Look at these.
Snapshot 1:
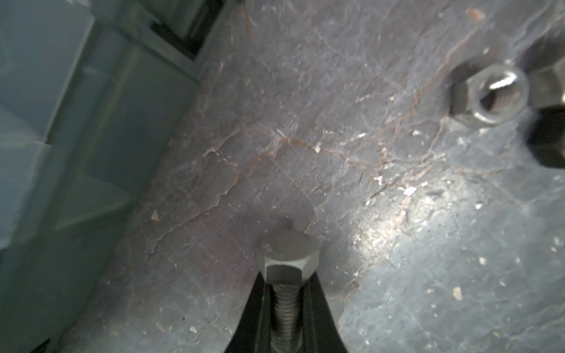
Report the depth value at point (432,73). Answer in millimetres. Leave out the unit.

89

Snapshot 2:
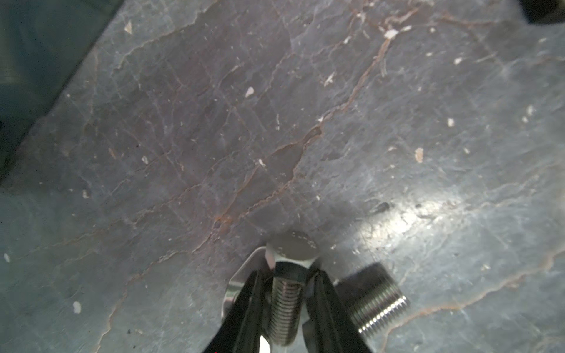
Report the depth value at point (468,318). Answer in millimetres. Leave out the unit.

98

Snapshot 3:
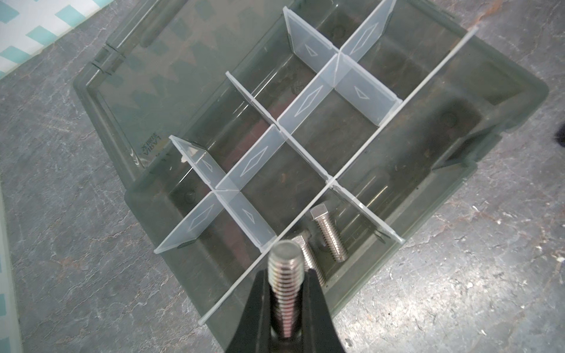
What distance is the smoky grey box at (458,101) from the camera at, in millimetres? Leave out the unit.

186

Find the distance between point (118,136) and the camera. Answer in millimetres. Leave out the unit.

236

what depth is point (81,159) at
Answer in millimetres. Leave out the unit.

267

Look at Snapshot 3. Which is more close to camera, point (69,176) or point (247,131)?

point (247,131)

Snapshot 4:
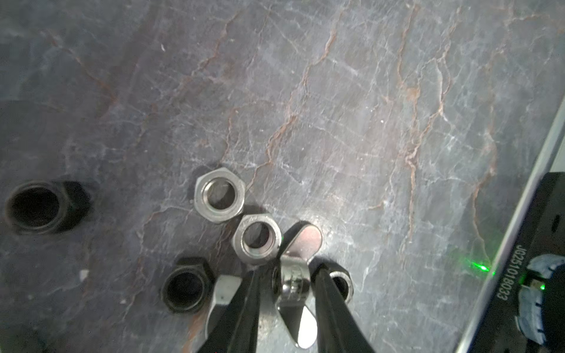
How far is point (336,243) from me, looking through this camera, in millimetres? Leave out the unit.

122

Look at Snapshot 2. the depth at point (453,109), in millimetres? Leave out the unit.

91

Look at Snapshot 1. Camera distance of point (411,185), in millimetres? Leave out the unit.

95

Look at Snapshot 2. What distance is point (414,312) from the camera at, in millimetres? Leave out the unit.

101

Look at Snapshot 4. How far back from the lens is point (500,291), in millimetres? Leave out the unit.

150

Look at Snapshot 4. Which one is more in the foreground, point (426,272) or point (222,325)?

point (222,325)

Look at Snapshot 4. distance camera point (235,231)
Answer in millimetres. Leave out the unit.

107

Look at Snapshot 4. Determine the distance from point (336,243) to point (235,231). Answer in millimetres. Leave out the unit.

61

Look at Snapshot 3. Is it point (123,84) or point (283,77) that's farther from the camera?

point (123,84)

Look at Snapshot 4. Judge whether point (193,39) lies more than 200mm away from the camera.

nope

